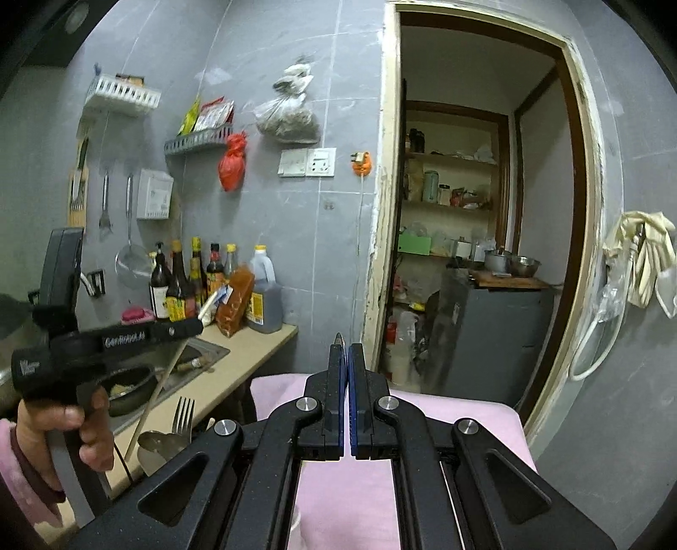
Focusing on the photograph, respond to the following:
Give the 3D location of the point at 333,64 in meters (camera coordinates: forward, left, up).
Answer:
(0.596, 0.023, 0.693)

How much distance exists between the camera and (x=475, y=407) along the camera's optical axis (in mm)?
441

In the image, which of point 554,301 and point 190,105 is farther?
point 554,301

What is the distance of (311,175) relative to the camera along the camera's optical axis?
697 mm

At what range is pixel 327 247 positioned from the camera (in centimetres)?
73.9

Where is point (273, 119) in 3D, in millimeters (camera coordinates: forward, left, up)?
(591, 182, 456)

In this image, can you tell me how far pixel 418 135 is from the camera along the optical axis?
1682 millimetres

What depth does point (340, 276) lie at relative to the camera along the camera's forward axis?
0.750 metres

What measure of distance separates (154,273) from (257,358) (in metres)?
0.461

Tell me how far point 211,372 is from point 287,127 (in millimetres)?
647

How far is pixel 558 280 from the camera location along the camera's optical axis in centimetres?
91.9

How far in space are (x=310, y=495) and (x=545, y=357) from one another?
94.0 centimetres

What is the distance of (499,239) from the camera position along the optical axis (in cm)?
163.2

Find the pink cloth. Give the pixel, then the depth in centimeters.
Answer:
(444, 406), 44.7 centimeters

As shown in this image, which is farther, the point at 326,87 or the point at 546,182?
the point at 546,182

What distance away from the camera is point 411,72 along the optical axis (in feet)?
4.910

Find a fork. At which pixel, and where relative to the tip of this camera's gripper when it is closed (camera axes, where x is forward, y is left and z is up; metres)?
[184, 415], offset (0.091, 0.171, -0.105)

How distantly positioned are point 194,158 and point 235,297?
582 mm

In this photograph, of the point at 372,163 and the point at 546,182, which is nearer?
the point at 372,163
